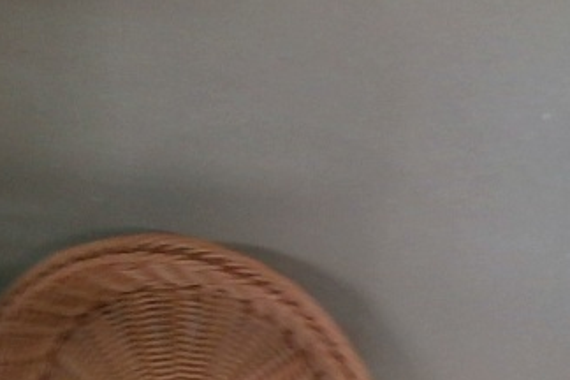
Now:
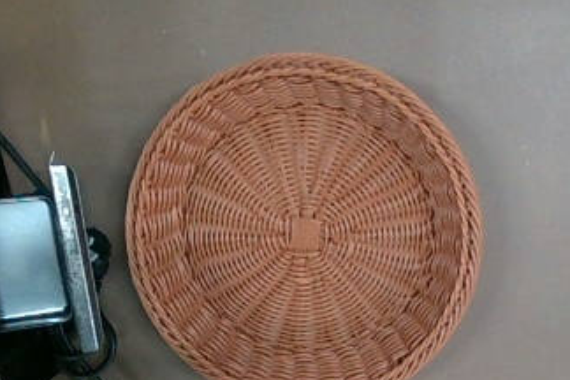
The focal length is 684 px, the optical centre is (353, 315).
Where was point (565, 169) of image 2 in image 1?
out of view
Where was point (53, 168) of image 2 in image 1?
out of view
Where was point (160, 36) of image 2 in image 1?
[50, 170]
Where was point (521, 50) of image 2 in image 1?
[484, 272]
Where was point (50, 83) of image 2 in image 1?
out of view
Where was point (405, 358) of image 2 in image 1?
out of view
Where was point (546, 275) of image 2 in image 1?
out of view
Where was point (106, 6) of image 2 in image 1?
out of view
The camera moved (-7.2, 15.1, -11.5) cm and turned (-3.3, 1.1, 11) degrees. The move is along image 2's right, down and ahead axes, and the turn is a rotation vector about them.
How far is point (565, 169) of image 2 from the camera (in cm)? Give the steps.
Match in image 1: out of view, so can't triangulate
Depth ~ 59.0 cm
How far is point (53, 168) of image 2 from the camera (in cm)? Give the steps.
Match in image 1: out of view, so can't triangulate
Depth ~ 52.2 cm
